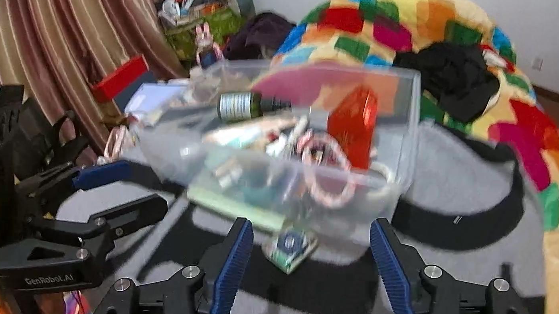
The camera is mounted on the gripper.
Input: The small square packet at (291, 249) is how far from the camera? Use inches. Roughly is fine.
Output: about 7 inches
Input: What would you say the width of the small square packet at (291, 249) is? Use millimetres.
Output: about 33 millimetres
